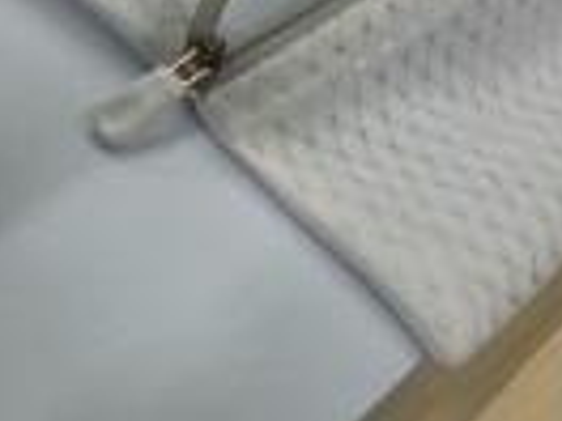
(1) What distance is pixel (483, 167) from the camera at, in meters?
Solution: 0.200 metres
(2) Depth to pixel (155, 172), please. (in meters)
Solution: 0.191 metres
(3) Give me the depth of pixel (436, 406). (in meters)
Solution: 0.188 metres
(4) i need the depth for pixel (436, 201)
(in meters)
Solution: 0.193 metres
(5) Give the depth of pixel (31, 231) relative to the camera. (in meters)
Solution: 0.178 metres
